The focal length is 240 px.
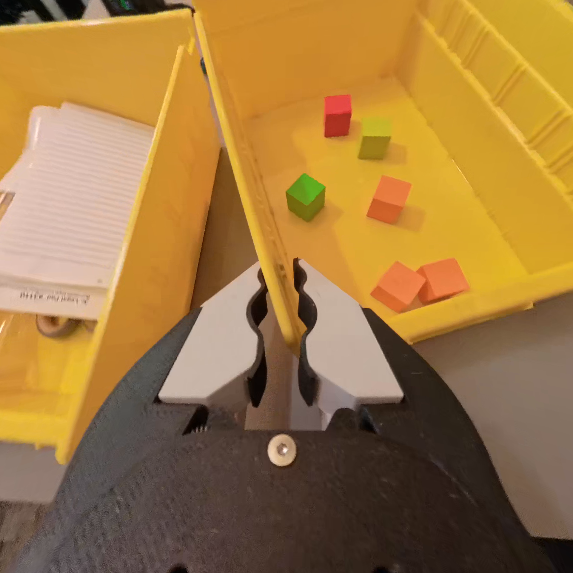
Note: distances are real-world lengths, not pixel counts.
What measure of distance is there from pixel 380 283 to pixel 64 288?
24.5 centimetres

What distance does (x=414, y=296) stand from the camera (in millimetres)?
180

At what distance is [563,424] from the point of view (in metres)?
0.164

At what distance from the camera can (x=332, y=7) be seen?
215mm

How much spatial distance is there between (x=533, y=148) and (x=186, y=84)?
0.253 meters

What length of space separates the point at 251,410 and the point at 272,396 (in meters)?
0.019

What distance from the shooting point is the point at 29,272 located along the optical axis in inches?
7.20

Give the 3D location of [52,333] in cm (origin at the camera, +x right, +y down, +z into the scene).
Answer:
(-19.7, 3.9, 20.2)

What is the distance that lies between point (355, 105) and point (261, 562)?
34.7 cm

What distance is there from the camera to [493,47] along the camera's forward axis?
0.177 m

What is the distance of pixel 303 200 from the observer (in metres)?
0.209

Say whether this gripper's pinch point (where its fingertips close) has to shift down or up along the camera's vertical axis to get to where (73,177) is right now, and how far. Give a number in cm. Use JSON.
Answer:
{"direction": "up", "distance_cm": 8.3}

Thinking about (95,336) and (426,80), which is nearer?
(95,336)

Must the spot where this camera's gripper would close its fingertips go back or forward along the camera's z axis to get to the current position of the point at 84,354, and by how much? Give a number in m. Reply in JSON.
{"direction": "forward", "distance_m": 0.052}

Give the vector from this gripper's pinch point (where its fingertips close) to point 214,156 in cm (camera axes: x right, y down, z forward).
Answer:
(-7.4, -11.9, 9.5)

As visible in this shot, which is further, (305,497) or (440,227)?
(440,227)

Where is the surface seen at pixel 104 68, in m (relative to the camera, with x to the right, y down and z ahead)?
(-0.158, -0.189, 0.209)

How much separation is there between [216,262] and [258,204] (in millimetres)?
101

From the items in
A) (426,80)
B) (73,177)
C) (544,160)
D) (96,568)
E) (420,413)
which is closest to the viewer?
(96,568)

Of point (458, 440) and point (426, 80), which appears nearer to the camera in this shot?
point (458, 440)

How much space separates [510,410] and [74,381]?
0.334m

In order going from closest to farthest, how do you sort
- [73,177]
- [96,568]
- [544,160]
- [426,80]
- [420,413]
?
[96,568] → [420,413] → [544,160] → [73,177] → [426,80]

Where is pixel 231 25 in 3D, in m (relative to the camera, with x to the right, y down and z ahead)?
(-0.047, -0.222, 0.205)

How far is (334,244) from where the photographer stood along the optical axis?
0.221m

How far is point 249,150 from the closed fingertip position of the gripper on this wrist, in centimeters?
17.3

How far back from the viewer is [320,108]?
27.3cm

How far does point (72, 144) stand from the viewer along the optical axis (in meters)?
0.224
